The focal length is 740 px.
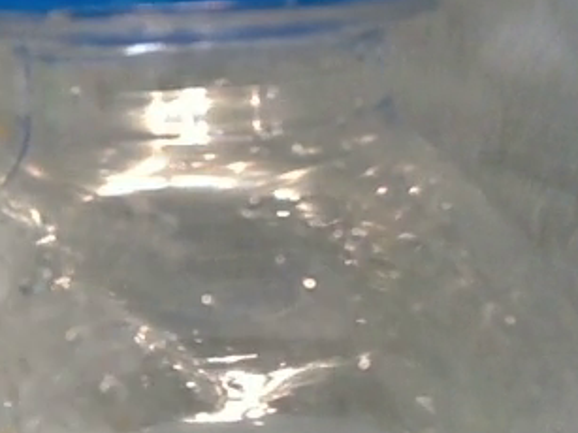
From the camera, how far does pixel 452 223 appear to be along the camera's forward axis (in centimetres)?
10.6

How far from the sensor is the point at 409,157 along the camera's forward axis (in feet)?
0.337

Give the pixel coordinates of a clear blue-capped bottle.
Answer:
(230, 413)

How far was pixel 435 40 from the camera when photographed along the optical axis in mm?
102

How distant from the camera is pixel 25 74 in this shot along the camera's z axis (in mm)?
91

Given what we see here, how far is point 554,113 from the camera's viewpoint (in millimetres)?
107

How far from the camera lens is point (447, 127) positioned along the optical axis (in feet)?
0.347
